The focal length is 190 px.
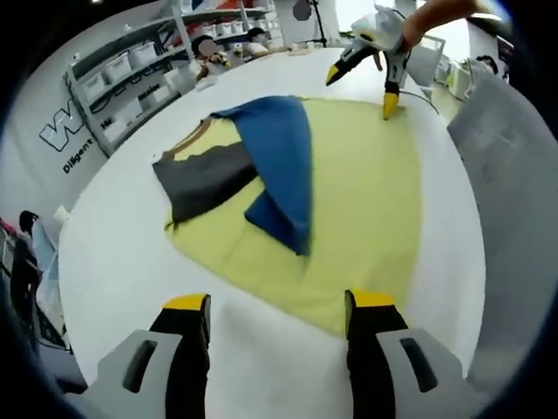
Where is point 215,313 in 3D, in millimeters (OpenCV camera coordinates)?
(-55, 86, 128)

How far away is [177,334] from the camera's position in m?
0.058

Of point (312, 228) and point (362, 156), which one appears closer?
point (312, 228)

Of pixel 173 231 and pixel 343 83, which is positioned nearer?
pixel 173 231

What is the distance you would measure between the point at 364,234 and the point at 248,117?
11.46 inches

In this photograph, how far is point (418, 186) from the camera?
162 millimetres

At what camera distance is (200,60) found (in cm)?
121.5

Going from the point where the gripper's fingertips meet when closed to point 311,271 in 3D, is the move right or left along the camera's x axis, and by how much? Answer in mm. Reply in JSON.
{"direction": "right", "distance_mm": 25}

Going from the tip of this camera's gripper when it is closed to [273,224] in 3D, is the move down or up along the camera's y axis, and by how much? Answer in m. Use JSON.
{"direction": "up", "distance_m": 0.036}

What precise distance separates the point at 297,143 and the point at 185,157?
20.0 cm

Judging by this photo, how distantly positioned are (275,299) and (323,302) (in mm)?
37

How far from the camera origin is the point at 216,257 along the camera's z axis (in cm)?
16.0

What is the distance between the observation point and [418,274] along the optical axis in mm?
113

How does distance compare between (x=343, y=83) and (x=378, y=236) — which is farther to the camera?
(x=343, y=83)

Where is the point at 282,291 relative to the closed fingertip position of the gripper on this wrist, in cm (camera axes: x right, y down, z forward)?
(0.3, 1.3, 0.7)

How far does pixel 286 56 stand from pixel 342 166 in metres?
1.387

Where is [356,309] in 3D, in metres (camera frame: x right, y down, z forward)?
(0.039, 0.052, 0.081)

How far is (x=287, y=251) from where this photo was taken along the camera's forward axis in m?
0.151

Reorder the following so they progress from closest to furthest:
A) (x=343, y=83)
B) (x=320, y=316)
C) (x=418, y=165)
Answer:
(x=320, y=316)
(x=418, y=165)
(x=343, y=83)

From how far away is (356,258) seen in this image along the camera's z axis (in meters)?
0.135

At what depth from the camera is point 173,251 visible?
0.572 feet

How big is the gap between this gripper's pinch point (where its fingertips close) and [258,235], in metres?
0.053

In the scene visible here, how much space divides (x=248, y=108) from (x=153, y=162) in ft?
0.786

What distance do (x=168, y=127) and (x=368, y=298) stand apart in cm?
65.0

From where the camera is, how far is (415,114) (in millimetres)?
254

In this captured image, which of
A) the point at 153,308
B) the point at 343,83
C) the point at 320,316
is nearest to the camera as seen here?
the point at 320,316

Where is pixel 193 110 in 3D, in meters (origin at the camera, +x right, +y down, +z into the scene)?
(-0.297, -0.331, 0.507)
